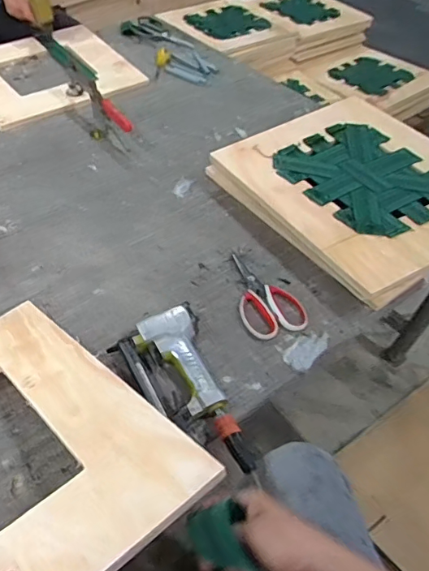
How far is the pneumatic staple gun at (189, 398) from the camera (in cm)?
67.5
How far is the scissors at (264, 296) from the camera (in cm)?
80.4
